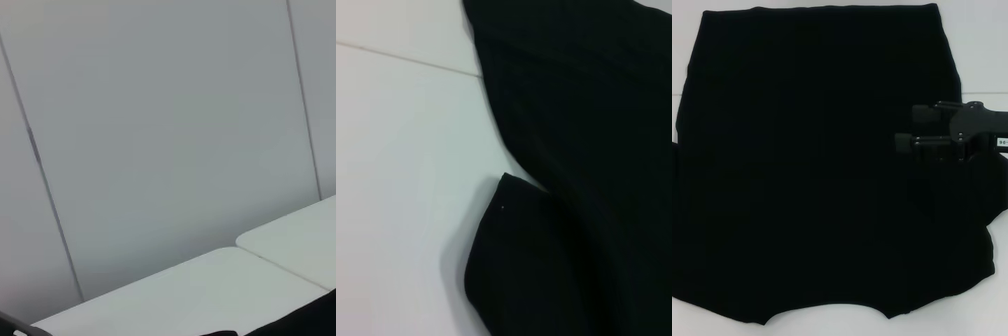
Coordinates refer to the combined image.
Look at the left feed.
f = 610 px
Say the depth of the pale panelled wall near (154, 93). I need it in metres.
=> 0.824 metres from the camera.
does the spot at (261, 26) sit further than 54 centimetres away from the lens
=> yep
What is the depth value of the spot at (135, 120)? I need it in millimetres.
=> Depth: 824 millimetres.
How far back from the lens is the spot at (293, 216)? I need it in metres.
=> Maybe 0.871 metres.
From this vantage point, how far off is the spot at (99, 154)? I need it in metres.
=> Its depth is about 0.819 metres.
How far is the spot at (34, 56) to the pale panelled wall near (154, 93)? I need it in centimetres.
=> Close to 16.2 centimetres.
